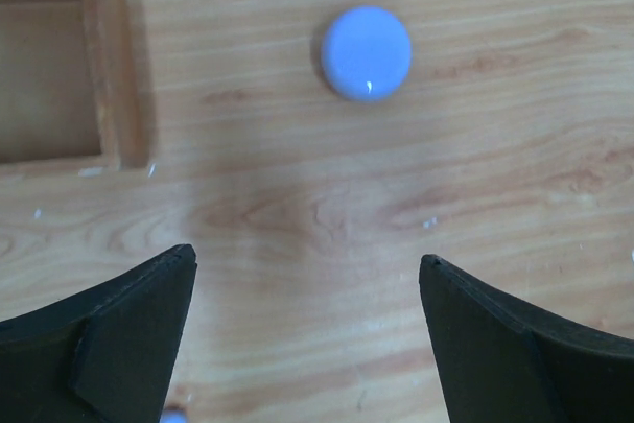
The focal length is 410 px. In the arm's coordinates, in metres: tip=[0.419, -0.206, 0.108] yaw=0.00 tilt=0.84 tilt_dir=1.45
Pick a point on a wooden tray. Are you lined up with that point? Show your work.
Wooden tray: pixel (52, 86)
Going straight down, the gripper lands at: (285, 234)
Error right in the picture ≈ -0.124 m
Error up in the picture ≈ 0.077 m
Picture right, in the arm's axes = (cos(yaw), sin(yaw)) = (cos(0.00), sin(0.00)) = (1.000, 0.000)
Picture up, in the arm's axes = (-sin(yaw), cos(yaw)) = (0.000, 1.000)
Move = error right · picture right + error up · picture up = -0.124 · (1.000, 0.000) + 0.077 · (0.000, 1.000) = (-0.124, 0.077) m
Goal = tip + move = (0.419, -0.206) + (-0.124, 0.077) = (0.295, -0.129) m
Distance to move = √((-0.124)² + 0.077²) = 0.146 m
Lined up (within 0.02 m)? 0.146 ≥ 0.02, so no
